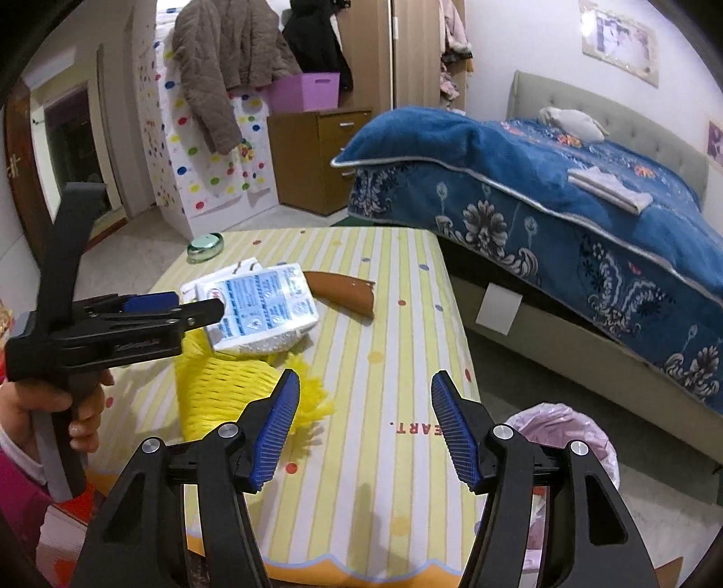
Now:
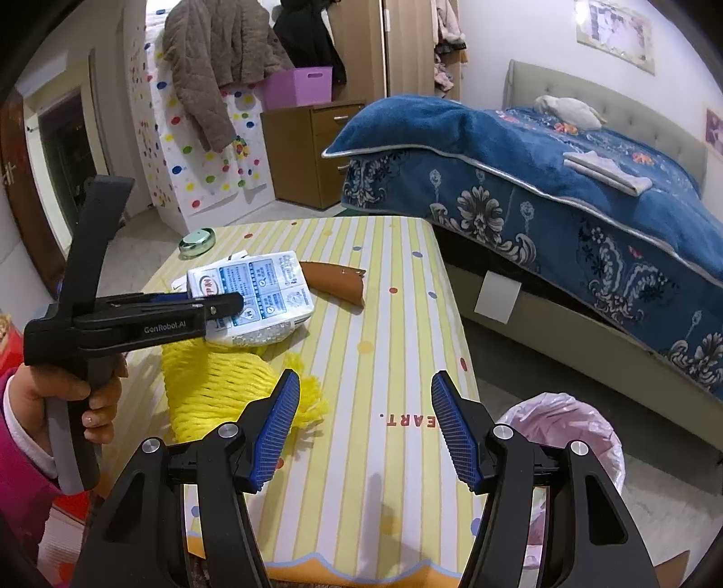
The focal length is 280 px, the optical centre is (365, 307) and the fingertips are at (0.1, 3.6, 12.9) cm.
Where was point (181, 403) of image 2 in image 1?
[190, 406]
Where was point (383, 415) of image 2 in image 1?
[393, 423]
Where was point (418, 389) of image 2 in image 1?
[425, 398]
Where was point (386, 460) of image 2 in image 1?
[396, 466]
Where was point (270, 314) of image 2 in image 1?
[276, 324]
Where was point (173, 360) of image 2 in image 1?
[184, 366]
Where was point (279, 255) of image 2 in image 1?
[284, 267]
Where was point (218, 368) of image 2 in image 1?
[226, 373]
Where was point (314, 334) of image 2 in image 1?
[325, 345]
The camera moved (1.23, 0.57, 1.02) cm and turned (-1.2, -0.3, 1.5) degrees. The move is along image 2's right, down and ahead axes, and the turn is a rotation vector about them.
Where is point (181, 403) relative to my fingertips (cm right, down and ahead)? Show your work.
Match in image 1: (190, 406)
Lens distortion: too large to triangulate
Depth ~ 16.6 cm
Right of the camera ~ -13.7 cm
Down from the camera ~ 7.1 cm
From the fingertips = (right, down, depth) - fingertips = (-13.7, 7.1, 16.6) - (0.1, 3.6, 12.9) = (-13.8, 3.5, 3.7) cm
Between the fingers? no
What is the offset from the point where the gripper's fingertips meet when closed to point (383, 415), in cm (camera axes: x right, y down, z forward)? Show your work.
Match in image 1: (393, 423)
Lens distortion: too large to triangulate
Depth ~ 20.5 cm
Right of the camera ~ 1.4 cm
Down from the camera ~ 8.3 cm
From the fingertips = (right, down, depth) - fingertips = (1.4, 8.3, 20.5) - (0.1, 3.6, 12.9) = (1.3, 4.7, 7.6) cm
Between the fingers? no
